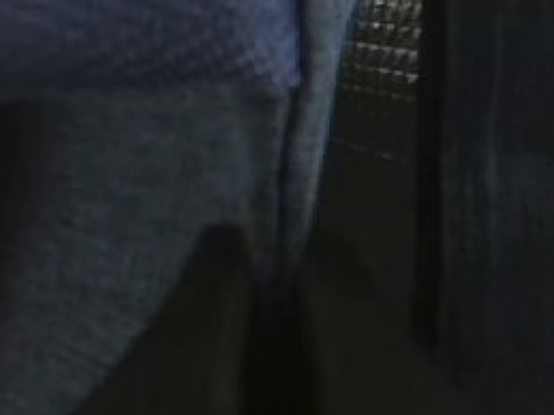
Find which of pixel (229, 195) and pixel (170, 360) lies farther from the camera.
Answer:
pixel (229, 195)
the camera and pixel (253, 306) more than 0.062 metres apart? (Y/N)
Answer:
Y
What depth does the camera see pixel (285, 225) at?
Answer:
0.115 metres
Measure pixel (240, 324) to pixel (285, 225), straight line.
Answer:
0.020 metres
